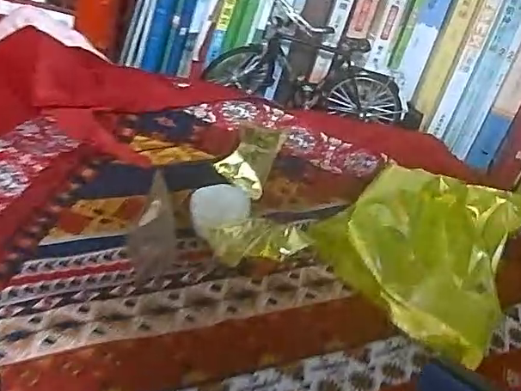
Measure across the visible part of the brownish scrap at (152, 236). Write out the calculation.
Physical size: about 6.2 cm
Endpoints: (152, 178), (152, 277)
Size in pixels = 277 - 178 = 99 px
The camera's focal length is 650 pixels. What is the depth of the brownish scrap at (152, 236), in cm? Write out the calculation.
Depth = focal length * physical size / size in pixels = 650 * 6.2 / 99 = 40.7 cm
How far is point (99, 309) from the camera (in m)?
0.34
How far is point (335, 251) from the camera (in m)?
0.41
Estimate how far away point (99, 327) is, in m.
0.34
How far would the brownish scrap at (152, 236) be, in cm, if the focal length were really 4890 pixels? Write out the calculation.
Depth = focal length * physical size / size in pixels = 4890 * 6.2 / 99 = 306.2 cm
